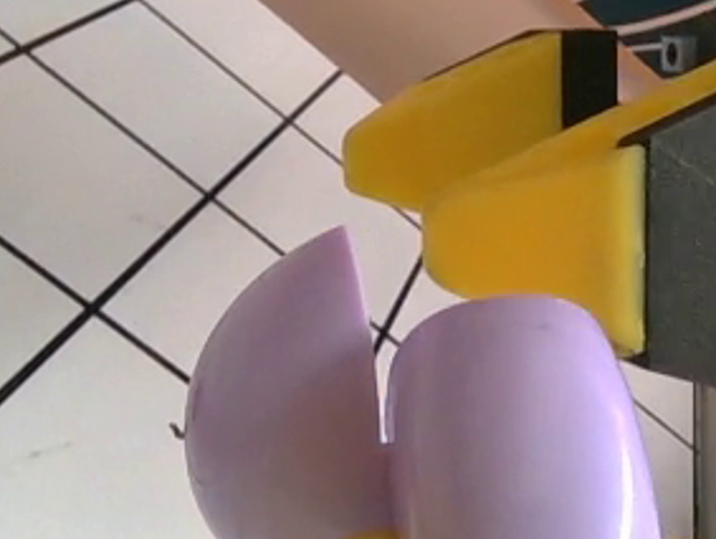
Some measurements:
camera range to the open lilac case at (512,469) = 0.07 metres.
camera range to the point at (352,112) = 0.60 metres.
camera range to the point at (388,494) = 0.09 metres.
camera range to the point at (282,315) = 0.09 metres.
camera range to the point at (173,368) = 0.38 metres.
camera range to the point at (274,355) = 0.09 metres.
